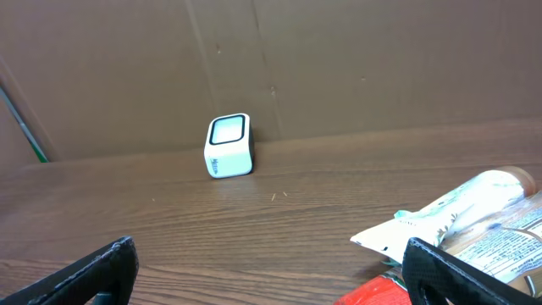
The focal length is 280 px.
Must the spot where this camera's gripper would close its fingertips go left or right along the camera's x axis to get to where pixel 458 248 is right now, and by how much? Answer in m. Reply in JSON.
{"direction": "right", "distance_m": 0.157}

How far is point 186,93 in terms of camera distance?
2.214 feet

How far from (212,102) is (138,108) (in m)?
0.22

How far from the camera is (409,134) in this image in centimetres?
54.7

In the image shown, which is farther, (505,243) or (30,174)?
(30,174)

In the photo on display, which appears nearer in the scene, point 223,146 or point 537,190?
point 537,190

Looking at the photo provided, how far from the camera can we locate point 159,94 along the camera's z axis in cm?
69.7

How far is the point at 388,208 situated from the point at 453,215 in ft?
0.36

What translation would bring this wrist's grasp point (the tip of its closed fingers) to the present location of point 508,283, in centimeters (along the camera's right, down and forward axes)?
(16.7, 5.7, 9.5)

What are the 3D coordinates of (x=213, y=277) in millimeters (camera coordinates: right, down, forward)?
(-65, 150, 326)

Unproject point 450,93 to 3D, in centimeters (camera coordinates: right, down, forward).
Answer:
(35.2, -11.1, 52.8)

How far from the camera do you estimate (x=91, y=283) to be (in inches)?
2.81

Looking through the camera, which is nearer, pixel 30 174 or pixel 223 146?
pixel 223 146

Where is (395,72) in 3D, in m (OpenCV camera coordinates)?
(0.248, -0.154, 0.535)

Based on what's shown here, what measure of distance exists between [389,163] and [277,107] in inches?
10.86

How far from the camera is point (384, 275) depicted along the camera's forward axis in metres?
0.24

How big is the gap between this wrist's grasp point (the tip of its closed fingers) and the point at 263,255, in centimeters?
26.4

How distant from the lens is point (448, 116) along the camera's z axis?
0.55 m

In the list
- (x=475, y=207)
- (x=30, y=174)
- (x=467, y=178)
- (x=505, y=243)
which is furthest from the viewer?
(x=30, y=174)

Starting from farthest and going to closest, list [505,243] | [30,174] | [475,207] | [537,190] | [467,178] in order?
[30,174] > [467,178] > [537,190] > [475,207] > [505,243]

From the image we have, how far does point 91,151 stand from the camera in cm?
85.9

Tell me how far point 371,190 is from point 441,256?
1.166 ft

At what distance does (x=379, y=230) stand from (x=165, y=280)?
0.26 meters

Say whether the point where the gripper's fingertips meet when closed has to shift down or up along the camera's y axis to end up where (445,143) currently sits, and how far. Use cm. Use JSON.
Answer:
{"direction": "up", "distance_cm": 4.8}

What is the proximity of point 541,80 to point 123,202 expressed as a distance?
0.80 meters

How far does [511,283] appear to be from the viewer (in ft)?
0.62

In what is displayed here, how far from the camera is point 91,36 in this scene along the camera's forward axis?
0.67 metres
